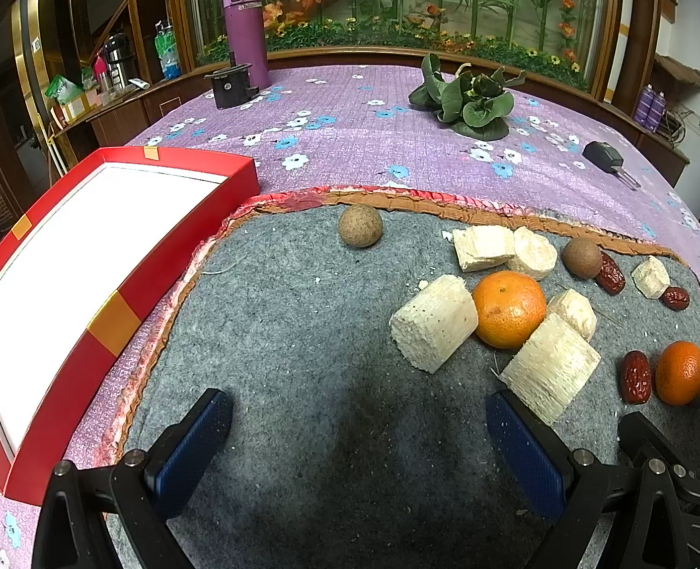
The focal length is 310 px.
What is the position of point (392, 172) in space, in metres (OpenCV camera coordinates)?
(0.031, -0.084, 0.218)

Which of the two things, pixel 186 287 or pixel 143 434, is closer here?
pixel 143 434

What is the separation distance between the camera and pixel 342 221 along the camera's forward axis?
0.15 m

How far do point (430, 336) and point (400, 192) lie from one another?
0.351ft

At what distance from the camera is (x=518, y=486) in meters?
0.08

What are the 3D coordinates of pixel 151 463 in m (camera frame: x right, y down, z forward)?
(-0.054, 0.047, 0.059)

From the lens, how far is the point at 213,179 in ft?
0.71

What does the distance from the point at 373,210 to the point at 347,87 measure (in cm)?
36.9

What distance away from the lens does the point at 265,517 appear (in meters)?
0.08

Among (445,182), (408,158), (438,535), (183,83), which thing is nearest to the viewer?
(438,535)

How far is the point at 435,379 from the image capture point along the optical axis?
11.2 centimetres

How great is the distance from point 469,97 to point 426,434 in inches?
13.34

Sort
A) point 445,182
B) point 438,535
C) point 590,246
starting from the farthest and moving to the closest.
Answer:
point 445,182, point 590,246, point 438,535

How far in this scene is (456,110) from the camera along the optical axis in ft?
0.88

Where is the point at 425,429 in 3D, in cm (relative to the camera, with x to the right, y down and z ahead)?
(2.7, 5.2, 9.9)

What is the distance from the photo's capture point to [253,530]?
0.245 feet

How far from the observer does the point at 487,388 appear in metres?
0.11

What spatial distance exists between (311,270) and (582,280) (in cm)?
15.5

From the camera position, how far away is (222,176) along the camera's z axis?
21.1 cm

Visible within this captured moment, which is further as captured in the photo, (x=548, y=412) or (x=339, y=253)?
(x=339, y=253)

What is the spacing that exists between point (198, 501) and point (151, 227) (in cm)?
18.0

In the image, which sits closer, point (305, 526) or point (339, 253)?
point (305, 526)

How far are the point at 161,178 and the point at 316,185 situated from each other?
0.15 meters
